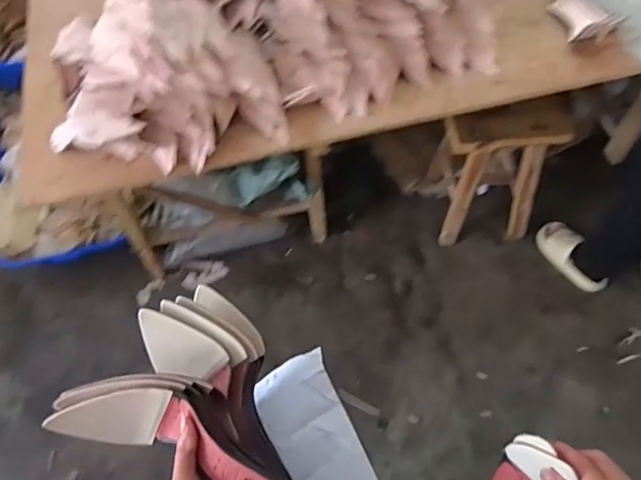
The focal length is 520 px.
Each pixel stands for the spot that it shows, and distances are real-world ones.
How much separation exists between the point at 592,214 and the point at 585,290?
9.97 inches

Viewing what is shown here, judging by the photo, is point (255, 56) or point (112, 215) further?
point (112, 215)

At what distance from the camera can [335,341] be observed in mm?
1579

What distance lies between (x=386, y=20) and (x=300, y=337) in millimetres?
942

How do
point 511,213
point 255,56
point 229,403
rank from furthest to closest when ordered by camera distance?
point 511,213
point 255,56
point 229,403

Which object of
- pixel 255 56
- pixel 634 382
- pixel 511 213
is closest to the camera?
pixel 255 56

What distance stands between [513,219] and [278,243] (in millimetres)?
813

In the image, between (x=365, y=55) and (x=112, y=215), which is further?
(x=112, y=215)

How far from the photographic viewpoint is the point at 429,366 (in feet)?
5.120

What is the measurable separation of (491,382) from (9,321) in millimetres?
1549

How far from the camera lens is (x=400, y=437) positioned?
1.465 metres

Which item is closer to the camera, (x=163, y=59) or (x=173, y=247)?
(x=163, y=59)

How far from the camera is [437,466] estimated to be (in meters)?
1.430

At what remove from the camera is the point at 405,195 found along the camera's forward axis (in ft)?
6.685

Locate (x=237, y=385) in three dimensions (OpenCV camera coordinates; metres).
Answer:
(-0.091, 0.160, 0.563)

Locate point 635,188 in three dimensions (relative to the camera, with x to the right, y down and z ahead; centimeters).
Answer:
(91.4, -14.9, 150.8)

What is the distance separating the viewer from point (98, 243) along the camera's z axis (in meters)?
1.683

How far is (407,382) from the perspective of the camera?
5.044 feet

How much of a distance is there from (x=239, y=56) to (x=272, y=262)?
861 millimetres

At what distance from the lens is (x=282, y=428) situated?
582 millimetres

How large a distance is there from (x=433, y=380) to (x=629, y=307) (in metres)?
0.699

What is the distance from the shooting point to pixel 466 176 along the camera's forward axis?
1593 millimetres

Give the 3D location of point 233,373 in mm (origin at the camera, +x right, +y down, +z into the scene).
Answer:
(-95, 147, 562)
